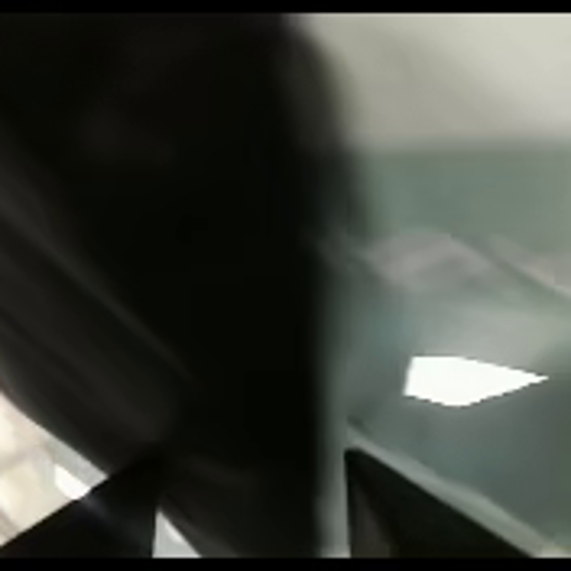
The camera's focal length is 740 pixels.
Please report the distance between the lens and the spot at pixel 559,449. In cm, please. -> 13.4
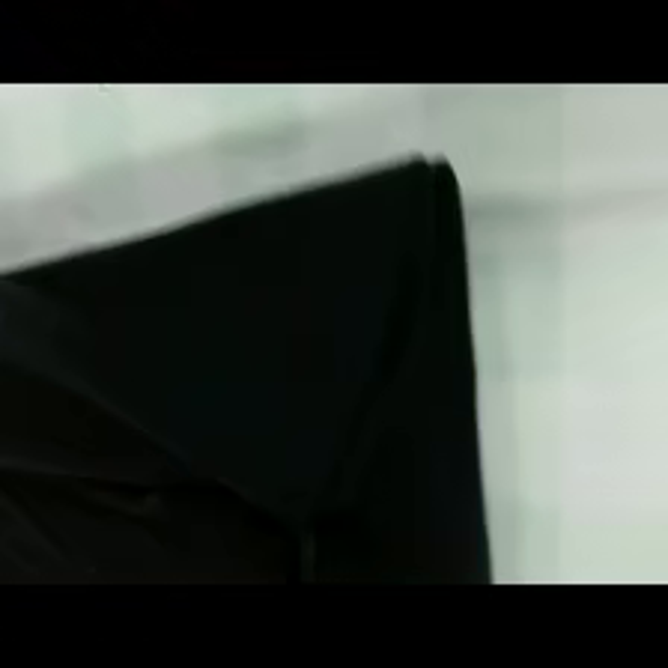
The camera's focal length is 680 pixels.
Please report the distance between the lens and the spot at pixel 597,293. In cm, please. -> 18.6
